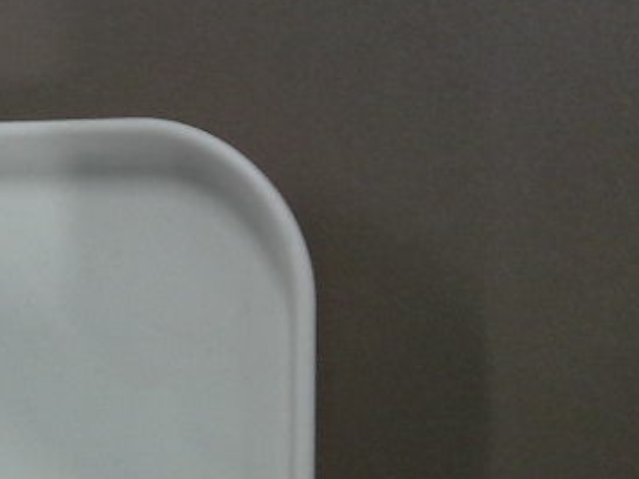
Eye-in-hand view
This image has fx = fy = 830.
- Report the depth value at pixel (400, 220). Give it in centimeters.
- 17.1 cm
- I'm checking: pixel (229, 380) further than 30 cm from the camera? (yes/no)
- No
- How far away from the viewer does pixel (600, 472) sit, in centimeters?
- 16.6 cm
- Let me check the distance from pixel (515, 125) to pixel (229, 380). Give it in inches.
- 3.1 in
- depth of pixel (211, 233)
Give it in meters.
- 0.182 m
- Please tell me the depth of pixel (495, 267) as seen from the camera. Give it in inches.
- 6.6 in
